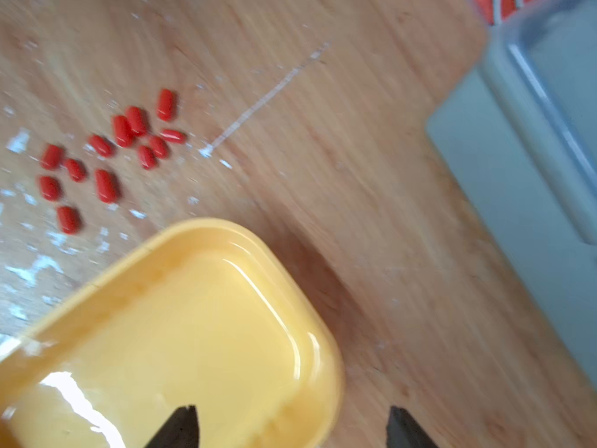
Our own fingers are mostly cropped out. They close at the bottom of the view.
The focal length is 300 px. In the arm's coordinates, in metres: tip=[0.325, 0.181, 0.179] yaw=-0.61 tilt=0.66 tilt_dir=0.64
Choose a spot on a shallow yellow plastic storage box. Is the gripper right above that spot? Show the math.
Shallow yellow plastic storage box: at (197, 325)
Where the gripper would land: (256, 354)
Offset right in the image ≈ -0.049 m
Offset up in the image ≈ 0.023 m
Image right, in the arm's axes = (cos(yaw), sin(yaw)) = (cos(-0.61), sin(-0.61)) = (0.820, -0.573)
Image up, in the arm's axes = (-sin(yaw), cos(yaw)) = (0.573, 0.820)
Move = offset right × image right + offset up × image up = -0.049 × (0.820, -0.573) + 0.023 × (0.573, 0.820) = (-0.027, 0.047) m
Target = tip + move = (0.325, 0.181) + (-0.027, 0.047) = (0.298, 0.228) m
Distance to move = √((-0.027)² + 0.047²) = 0.054 m
Lined up (within 0.02 m)? 0.054 ≥ 0.02, so no
